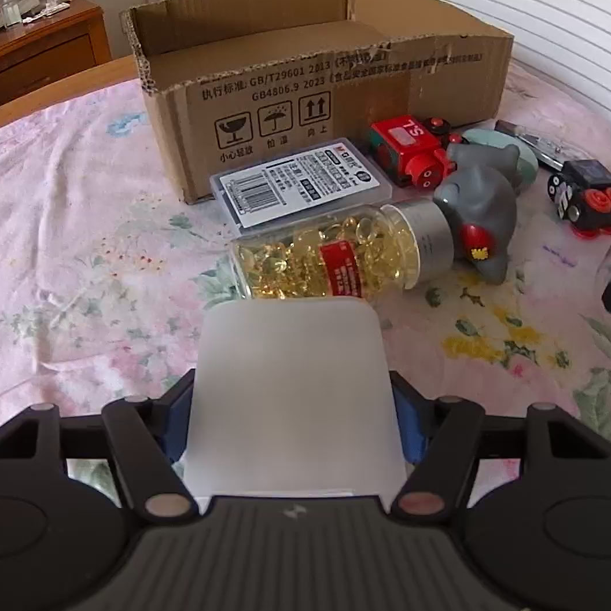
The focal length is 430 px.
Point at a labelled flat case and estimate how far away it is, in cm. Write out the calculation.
Pixel: (300, 180)
Edges: (221, 201), (373, 168)
Apparent size = sqrt((373 - 221)**2 + (201 - 168)**2) = 156 px
Real size ~ 8.5 cm
Distance from the camera = focal length * real size / apparent size = 430 * 8.5 / 156 = 23.4 cm
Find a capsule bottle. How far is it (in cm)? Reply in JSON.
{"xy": [341, 258], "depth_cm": 16.3}
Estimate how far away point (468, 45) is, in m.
0.235
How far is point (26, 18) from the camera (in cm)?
86.9
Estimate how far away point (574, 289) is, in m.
0.199
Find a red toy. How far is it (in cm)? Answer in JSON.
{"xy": [407, 148], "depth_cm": 23.5}
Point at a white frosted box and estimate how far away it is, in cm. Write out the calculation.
Pixel: (294, 380)
Edges: (192, 400), (393, 401)
Apparent size = sqrt((393 - 192)**2 + (401 - 400)**2) = 201 px
Real size ~ 5.8 cm
Distance from the camera = focal length * real size / apparent size = 430 * 5.8 / 201 = 12.4 cm
